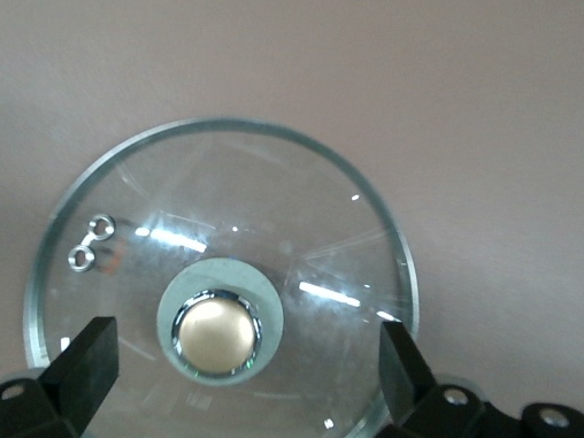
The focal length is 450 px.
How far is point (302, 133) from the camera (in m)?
0.289
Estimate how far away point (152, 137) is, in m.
0.281
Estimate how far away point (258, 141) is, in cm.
28.7
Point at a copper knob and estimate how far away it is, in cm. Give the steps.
Pixel: (216, 332)
Opposite edges: (185, 361), (247, 309)
Size in pixels = √((247 - 185)² + (361 - 309)²) = 81 px
Real size ≈ 3.8 cm
Depth = focal length × real size / size in pixels = 450 × 3.8 / 81 = 21.1 cm
